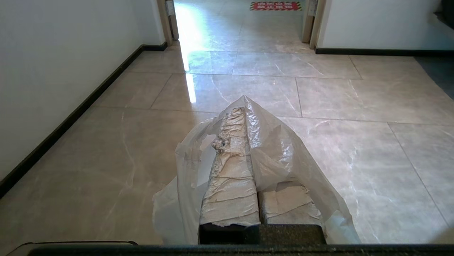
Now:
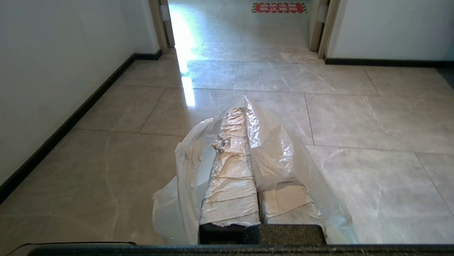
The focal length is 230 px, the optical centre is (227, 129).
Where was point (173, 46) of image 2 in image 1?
[177, 39]
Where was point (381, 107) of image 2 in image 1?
[362, 87]
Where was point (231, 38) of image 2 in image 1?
[230, 32]
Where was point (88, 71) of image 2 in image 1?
[103, 57]
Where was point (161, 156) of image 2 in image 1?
[170, 126]
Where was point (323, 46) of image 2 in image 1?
[314, 38]
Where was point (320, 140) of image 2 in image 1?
[307, 114]
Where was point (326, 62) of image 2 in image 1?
[316, 52]
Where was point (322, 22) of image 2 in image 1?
[312, 16]
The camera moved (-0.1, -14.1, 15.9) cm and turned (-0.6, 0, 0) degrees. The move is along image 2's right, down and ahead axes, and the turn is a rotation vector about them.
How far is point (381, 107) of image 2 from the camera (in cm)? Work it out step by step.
Match in image 1: (362, 87)
Lens distortion: small
Corrected for the turn = (362, 87) rotated by (0.6, 0, 0) degrees = (362, 85)
Shift in y = 85 − 107 = -22 px
Pixels from centre = 85 − 129 = -44 px
Depth = (focal length × move down − pixels from centre × move ahead) ÷ shift = (230 × (-14.1) − (-44) × 15.9) ÷ (-22) = (-3243 − (-699.6)) ÷ (-22) = -2543.4 ÷ (-22) = 115.6 cm
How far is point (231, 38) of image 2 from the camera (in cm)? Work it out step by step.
Match in image 1: (230, 32)
Lens distortion: small
Corrected for the turn = (230, 32) rotated by (0.6, 0, 0) degrees = (230, 29)
Shift in y = 29 − 38 = -9 px, too small to triangulate
Estimated depth ≈ 195.9 cm
